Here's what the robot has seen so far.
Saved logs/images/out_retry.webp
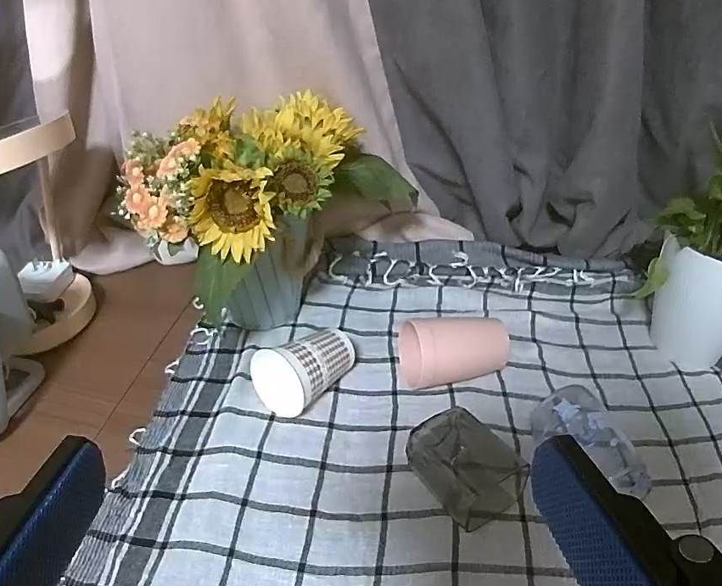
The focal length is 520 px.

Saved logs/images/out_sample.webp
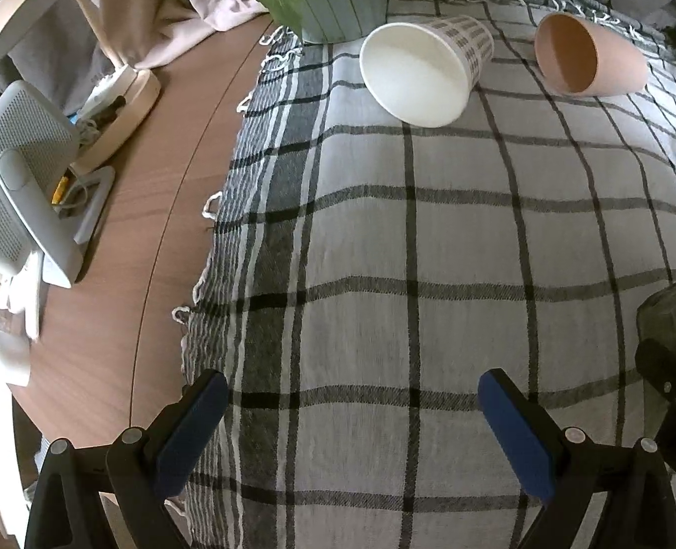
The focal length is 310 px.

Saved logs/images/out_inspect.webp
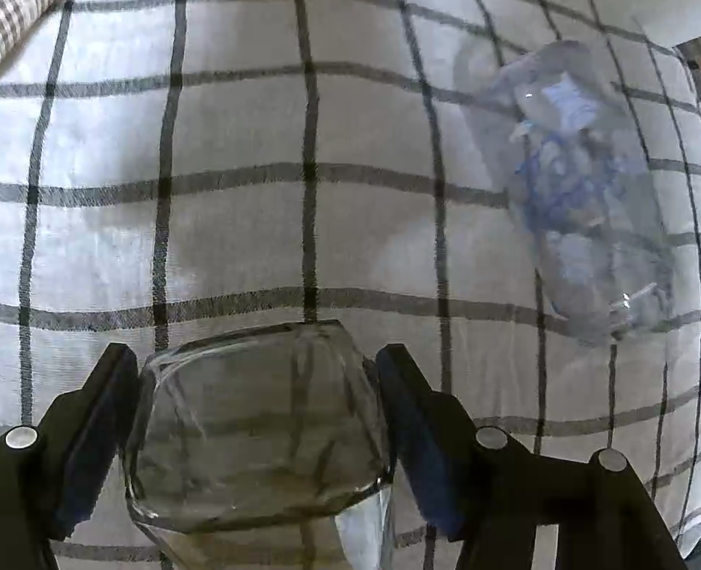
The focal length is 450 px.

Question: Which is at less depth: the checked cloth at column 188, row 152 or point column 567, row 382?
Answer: the checked cloth at column 188, row 152

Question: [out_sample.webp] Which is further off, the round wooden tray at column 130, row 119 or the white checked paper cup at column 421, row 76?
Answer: the round wooden tray

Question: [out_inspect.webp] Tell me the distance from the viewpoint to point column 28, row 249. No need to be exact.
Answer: 0.15 metres

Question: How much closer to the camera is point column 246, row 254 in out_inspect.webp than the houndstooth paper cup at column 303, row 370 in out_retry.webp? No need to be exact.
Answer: 0.32 metres

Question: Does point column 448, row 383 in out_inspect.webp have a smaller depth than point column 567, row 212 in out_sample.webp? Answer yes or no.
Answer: no

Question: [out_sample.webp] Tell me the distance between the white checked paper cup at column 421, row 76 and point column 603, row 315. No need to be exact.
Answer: 0.17 metres

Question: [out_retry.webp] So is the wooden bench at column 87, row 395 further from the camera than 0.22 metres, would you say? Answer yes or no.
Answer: yes

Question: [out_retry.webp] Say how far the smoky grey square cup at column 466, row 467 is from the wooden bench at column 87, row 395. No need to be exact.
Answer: 0.42 metres

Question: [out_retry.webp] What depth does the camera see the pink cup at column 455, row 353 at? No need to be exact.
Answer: 0.52 metres

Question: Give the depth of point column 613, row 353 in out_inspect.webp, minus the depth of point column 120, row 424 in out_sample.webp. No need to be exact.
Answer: 0.05 metres

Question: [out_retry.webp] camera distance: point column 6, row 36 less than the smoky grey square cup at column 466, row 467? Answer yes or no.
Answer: no

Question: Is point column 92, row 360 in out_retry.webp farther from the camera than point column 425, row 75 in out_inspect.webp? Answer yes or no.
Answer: yes

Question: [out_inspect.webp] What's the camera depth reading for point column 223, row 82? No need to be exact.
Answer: 0.18 metres

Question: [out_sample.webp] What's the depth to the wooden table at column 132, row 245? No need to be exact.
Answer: 0.22 metres

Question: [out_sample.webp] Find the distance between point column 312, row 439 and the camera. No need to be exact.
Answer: 0.13 metres

